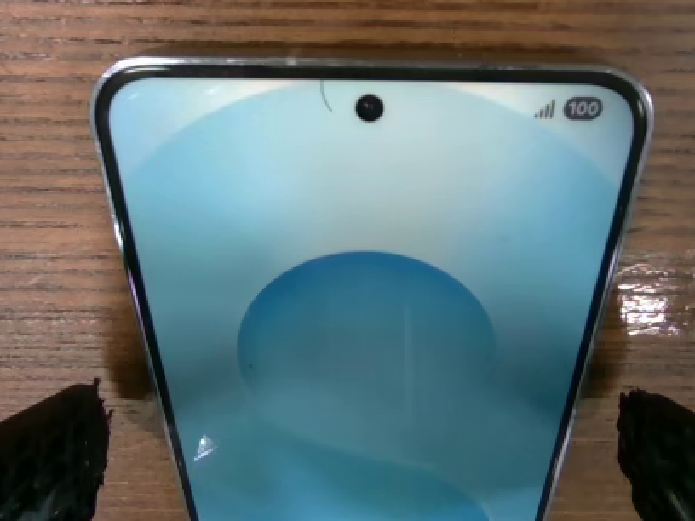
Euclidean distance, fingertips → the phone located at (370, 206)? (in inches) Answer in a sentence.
The gap is 1.6 inches.
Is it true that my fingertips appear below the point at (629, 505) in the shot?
No.
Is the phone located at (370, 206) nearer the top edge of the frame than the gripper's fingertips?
Yes.
